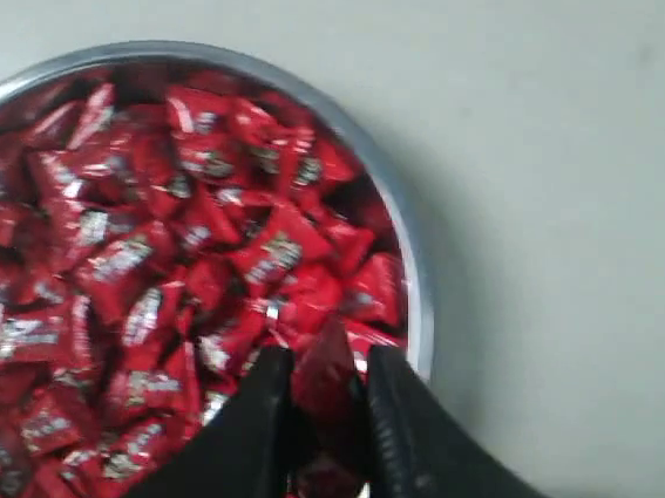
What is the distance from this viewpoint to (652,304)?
241mm

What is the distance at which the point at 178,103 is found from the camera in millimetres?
248

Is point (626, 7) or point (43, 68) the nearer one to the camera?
point (43, 68)

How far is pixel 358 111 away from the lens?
262mm

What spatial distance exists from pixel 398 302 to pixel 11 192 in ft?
0.552

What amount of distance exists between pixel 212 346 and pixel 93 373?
51 millimetres

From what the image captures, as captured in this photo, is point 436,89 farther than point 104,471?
Yes

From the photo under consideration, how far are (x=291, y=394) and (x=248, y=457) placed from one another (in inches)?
0.91

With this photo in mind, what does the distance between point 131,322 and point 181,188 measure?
0.059 metres

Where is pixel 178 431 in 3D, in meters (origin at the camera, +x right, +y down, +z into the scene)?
(-0.061, 0.072, 0.232)

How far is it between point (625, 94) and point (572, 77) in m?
0.023

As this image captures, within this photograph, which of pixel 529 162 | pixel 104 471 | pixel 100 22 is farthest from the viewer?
pixel 100 22

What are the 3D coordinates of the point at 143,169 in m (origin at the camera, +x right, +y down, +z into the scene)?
(-0.077, -0.033, 0.236)

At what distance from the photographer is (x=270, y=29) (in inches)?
10.61

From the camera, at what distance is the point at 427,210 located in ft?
0.832

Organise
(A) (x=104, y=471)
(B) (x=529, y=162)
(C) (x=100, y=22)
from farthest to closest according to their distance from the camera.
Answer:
1. (C) (x=100, y=22)
2. (B) (x=529, y=162)
3. (A) (x=104, y=471)

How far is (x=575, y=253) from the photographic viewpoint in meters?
0.246

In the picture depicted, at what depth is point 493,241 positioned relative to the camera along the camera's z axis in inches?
9.82

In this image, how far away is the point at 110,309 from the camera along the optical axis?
0.239 meters

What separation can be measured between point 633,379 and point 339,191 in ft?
0.466

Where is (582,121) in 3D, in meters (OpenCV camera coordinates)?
(0.109, -0.056, 0.254)

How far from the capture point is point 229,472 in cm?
7.3
